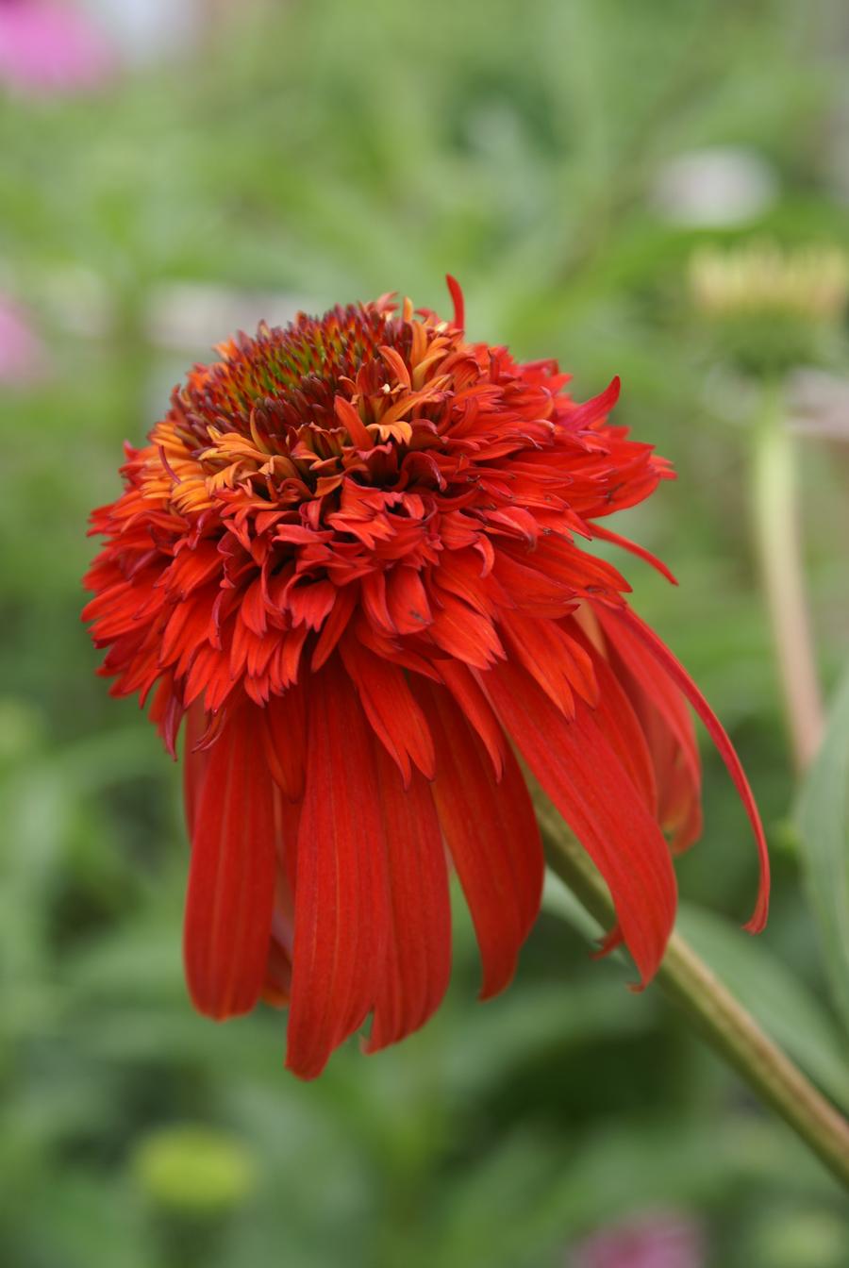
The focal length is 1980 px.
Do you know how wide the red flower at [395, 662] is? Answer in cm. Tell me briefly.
I'd say 6.6 cm.
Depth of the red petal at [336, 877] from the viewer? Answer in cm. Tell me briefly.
Around 17.9 cm.
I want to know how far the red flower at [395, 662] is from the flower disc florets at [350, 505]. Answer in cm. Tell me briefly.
My estimate is 1.5 cm.
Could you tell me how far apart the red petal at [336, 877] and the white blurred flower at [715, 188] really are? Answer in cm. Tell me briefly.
Roughly 60.2 cm in a straight line.
